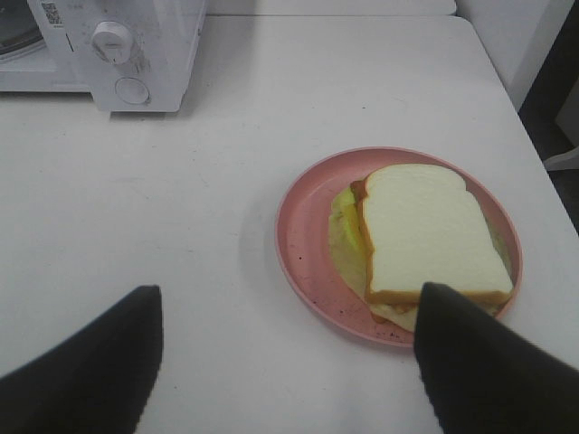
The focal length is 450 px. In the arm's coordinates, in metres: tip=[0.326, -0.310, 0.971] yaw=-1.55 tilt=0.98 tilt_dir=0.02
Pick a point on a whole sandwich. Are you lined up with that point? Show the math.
Whole sandwich: at (424, 238)
Going straight down, the gripper lands: below the picture
Gap right in the picture ≈ 0.113 m
Gap up in the picture ≈ 0.136 m
Picture right, in the arm's axes = (cos(yaw), sin(yaw)) = (cos(-1.55), sin(-1.55)) = (0.021, -1.000)
Picture up, in the arm's axes = (-sin(yaw), cos(yaw)) = (1.000, 0.021)
Move = gap right × picture right + gap up × picture up = 0.113 × (0.021, -1.000) + 0.136 × (1.000, 0.021) = (0.138, -0.110) m
Goal = tip + move = (0.326, -0.310) + (0.138, -0.110) = (0.464, -0.420) m
Length of the move = √(0.138² + (-0.110)²) = 0.176 m
Lined up (within 0.02 m)? 0.176 ≥ 0.02, so no
